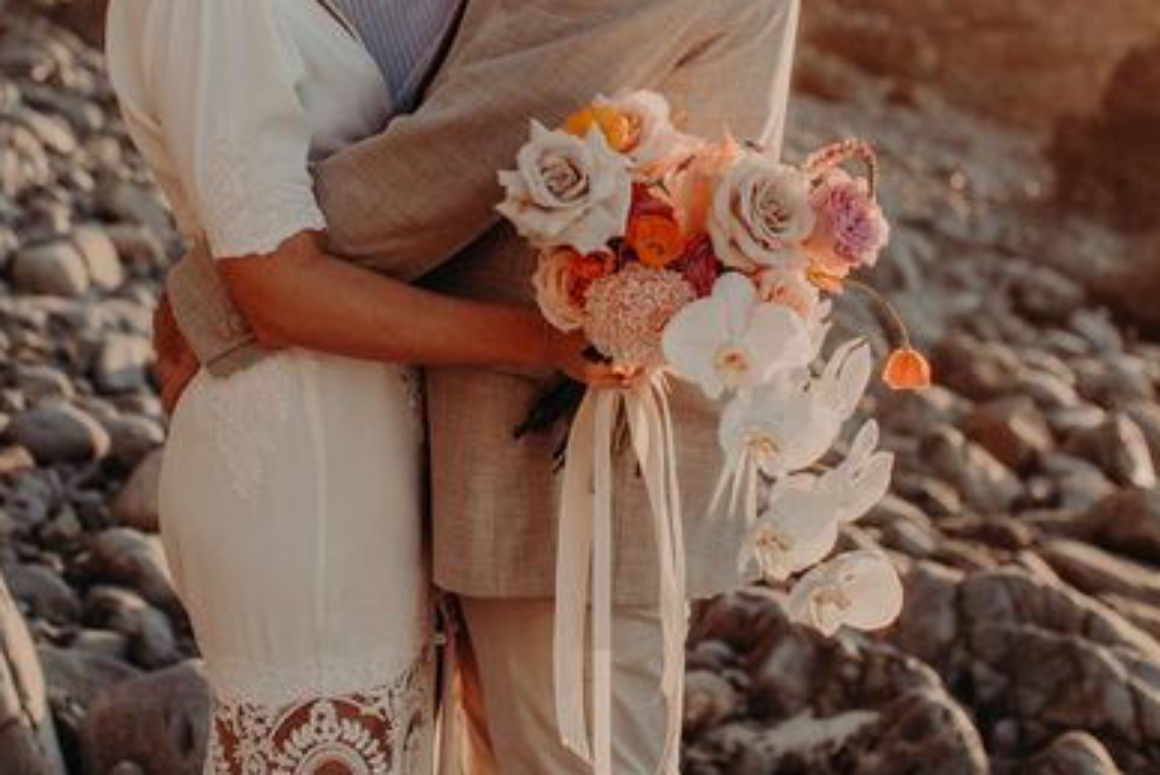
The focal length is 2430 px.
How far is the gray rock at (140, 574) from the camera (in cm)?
653.9
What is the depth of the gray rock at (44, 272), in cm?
983.6
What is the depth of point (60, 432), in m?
7.70
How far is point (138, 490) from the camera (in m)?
7.12
